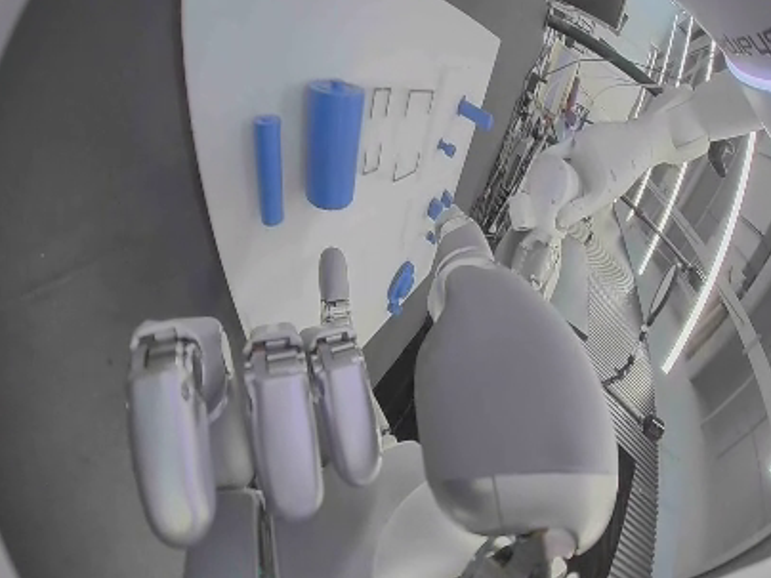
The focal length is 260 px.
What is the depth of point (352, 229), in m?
0.241
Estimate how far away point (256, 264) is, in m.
0.160
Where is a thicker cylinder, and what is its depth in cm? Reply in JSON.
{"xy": [333, 145], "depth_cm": 13.0}
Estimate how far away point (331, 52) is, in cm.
12.6
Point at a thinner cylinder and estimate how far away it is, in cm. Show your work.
Location: (268, 168)
Edge pixels: (266, 115), (272, 225)
Apparent size = √((272 - 266)² + (225 - 115)²) = 110 px
Actual size ≈ 5.0 cm
Depth = focal length · actual size / apparent size = 260 · 5.0 / 110 = 11.8 cm
